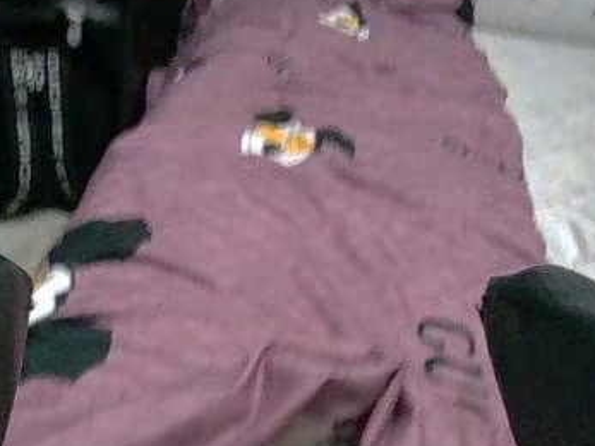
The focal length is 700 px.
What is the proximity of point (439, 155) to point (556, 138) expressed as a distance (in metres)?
0.270

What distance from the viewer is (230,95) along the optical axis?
0.920 meters

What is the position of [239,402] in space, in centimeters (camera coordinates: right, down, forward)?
(-3.1, 9.5, 36.6)

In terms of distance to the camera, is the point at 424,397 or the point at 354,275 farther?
the point at 354,275

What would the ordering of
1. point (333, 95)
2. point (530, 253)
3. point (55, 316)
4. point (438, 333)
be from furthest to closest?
1. point (333, 95)
2. point (530, 253)
3. point (438, 333)
4. point (55, 316)

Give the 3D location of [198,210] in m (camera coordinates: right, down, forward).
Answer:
(-0.094, -0.012, 0.649)

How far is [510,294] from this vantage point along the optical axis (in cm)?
10.1

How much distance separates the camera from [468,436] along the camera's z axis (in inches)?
15.38

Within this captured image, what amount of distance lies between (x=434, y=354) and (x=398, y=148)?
0.363m

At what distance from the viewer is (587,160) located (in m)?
0.974

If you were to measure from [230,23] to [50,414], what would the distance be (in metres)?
0.907

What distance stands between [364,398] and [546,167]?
2.169ft

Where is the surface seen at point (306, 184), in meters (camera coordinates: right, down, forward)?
(0.007, -0.039, 0.727)

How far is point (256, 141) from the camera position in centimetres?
81.3

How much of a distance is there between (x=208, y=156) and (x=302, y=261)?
207 mm

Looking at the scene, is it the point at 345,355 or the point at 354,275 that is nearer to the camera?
the point at 345,355

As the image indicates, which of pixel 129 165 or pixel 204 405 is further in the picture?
pixel 129 165

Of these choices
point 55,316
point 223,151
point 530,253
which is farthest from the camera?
point 223,151

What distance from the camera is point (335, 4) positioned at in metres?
1.273

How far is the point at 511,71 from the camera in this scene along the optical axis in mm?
1279

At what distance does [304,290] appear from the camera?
572 mm

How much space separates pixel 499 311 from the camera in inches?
4.10

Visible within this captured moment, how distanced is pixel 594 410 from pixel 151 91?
1.323 m
